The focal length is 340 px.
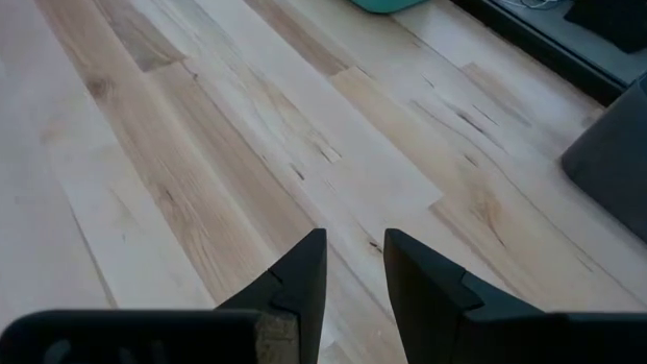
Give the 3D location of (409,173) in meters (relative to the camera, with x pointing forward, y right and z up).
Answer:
(0.264, 0.067, 0.007)

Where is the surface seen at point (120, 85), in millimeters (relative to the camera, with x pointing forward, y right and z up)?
(277, -166, 79)

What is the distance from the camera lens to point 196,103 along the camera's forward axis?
0.906ft

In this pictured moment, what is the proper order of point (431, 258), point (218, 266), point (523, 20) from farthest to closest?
point (523, 20) > point (218, 266) > point (431, 258)

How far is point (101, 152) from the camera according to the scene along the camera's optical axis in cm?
24.0

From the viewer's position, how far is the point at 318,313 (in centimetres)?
8.2

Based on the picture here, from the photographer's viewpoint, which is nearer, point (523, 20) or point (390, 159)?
point (390, 159)

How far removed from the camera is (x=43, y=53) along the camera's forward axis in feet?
0.935

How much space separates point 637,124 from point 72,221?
0.371 metres

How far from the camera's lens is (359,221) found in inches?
9.27

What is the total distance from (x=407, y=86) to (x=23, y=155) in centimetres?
30.8

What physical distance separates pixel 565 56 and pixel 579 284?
0.248 meters

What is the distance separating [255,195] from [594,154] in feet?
0.830

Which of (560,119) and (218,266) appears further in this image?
(560,119)

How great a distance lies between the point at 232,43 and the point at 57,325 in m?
0.329

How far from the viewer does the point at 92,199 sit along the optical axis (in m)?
0.220

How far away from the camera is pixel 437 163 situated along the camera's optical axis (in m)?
0.272

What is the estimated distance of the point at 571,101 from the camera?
33.7 cm

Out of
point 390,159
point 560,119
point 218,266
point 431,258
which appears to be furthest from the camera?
point 560,119

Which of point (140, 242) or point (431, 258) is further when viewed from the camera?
point (140, 242)

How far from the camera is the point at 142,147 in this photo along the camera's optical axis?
247 mm

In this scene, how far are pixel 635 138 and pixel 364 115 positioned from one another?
0.190 metres

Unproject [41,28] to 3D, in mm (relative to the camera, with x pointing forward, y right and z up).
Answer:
(301, -251, 136)
